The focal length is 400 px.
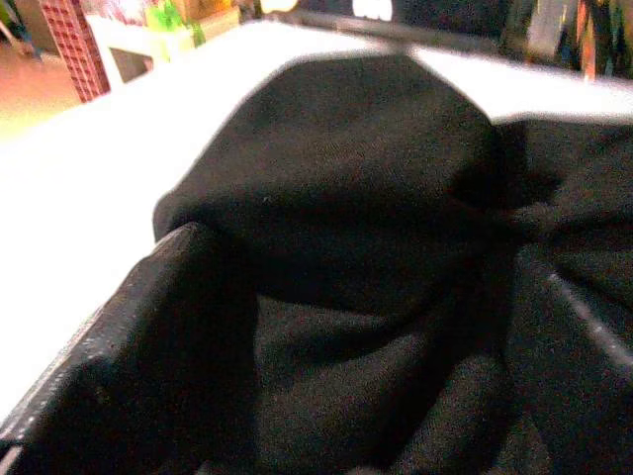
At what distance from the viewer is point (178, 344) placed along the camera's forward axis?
0.070 meters

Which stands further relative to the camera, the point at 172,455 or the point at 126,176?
the point at 126,176

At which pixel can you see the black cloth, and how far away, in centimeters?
(346, 169), 8.5 centimeters

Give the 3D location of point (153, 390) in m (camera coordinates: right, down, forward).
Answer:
(-0.025, 0.025, 0.063)

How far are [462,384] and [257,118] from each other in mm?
84

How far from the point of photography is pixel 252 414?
0.082m

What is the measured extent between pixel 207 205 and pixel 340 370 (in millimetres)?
46

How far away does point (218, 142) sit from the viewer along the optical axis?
4.20 inches

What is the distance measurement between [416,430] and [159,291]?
60 mm

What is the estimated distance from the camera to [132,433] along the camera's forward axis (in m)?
0.060

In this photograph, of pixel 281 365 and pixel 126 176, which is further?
pixel 126 176

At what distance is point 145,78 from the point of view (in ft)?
1.468

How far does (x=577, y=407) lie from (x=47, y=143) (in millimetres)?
400

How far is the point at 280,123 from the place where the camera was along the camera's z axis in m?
0.106

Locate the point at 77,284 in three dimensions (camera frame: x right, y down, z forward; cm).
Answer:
(-13.9, 3.0, 23.6)

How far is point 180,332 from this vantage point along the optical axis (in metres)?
0.071

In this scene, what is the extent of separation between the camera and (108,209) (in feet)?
0.933

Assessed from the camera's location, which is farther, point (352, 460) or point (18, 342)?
point (18, 342)
